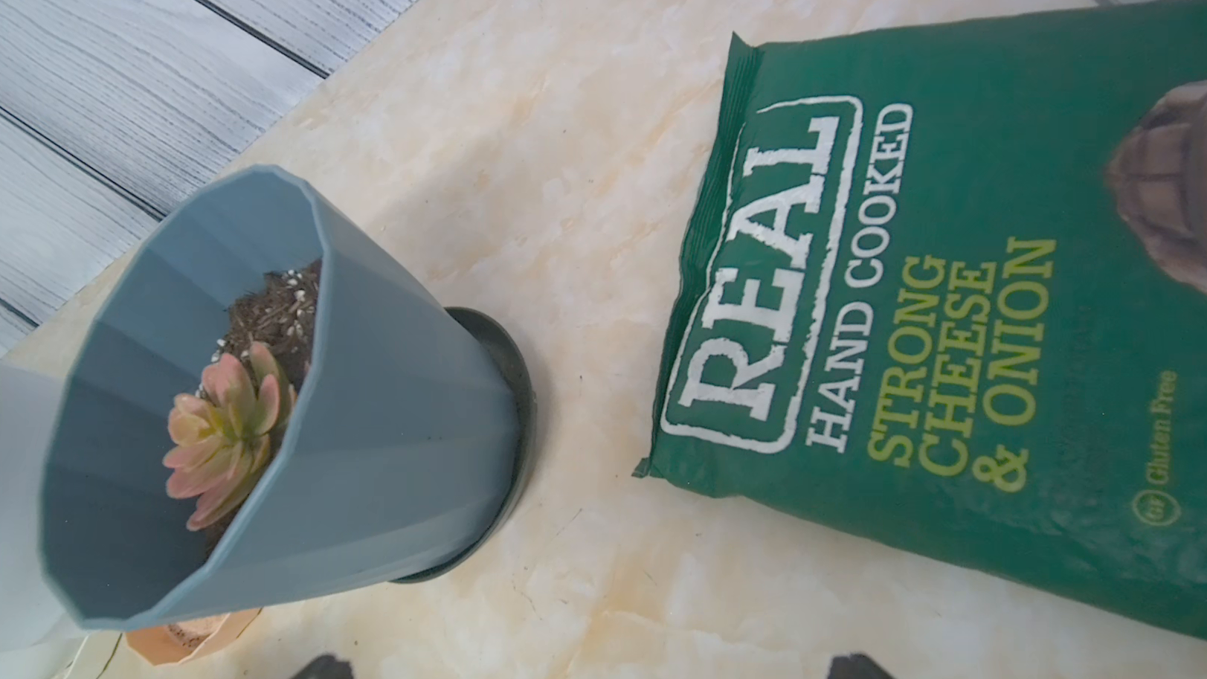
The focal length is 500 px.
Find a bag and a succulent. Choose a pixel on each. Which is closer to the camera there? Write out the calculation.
Bag: pixel (986, 355), depth ≈ 14.4 cm
Succulent: pixel (227, 423), depth ≈ 16.7 cm
Depths: 14.4 < 16.7
Answer: bag
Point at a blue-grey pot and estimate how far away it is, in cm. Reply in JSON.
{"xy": [381, 491], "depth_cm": 15.3}
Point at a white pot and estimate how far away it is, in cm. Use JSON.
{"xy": [10, 615], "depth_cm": 20.8}
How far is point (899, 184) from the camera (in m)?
0.172
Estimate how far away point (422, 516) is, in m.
0.175
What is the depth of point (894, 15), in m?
0.218
